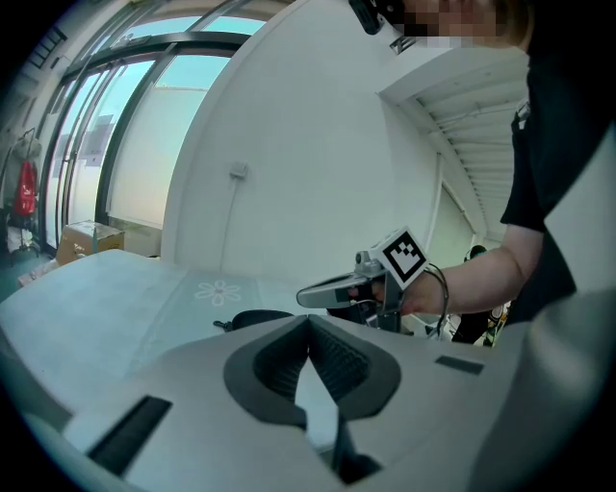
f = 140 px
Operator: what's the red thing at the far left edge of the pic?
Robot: looks like a red bag or garment hanging up
Operator: Estimate depth: the spot at pixel column 386, row 268. Use metres. Round it. Leave out the unit.
Robot: 0.17
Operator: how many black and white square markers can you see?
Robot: There is one, on the device the person is holding.
Operator: Let me know the depth of the point at column 254, row 317. Use metres. Round it. Leave out the unit.
Robot: 0.33
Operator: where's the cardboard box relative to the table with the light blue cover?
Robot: It's behind the table, on the left near the glass doors.
Operator: What's the distance to the spot at pixel column 379, row 247 from the camera position in metres? Round it. Leave out the unit.
Robot: 0.17
